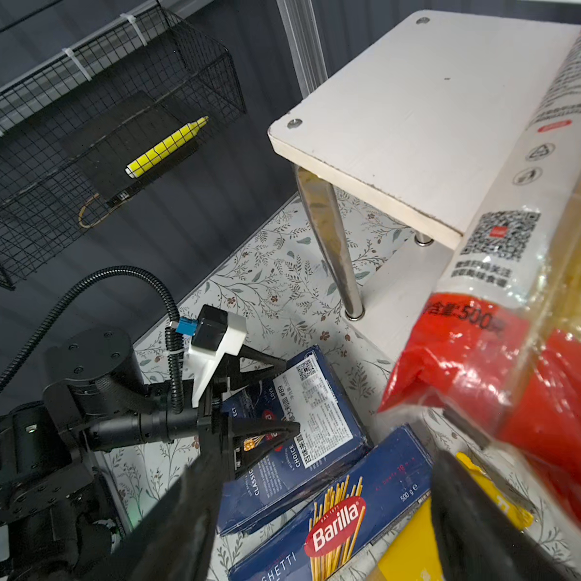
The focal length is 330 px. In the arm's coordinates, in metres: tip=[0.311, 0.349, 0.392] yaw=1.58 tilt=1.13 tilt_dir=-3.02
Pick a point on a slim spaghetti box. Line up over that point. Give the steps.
Slim spaghetti box: at (366, 499)
Spot straight below the gripper: (395, 527)
Error right in the picture ≈ -0.029 m
Error up in the picture ≈ 0.024 m
Picture right, in the arm's axes = (cos(yaw), sin(yaw)) = (cos(1.58), sin(1.58)) = (-0.009, 1.000)
Picture up, in the arm's axes = (-sin(yaw), cos(yaw)) = (-1.000, -0.009)
Move = error right × picture right + error up × picture up = -0.029 × (-0.009, 1.000) + 0.024 × (-1.000, -0.009) = (-0.024, -0.029) m
New position = tip + move = (0.311, 0.349) + (-0.024, -0.029) = (0.287, 0.320) m
Distance to move = √((-0.024)² + (-0.029)²) = 0.038 m
Lined up before moving (within 0.02 m)? 0.038 ≥ 0.02, so no
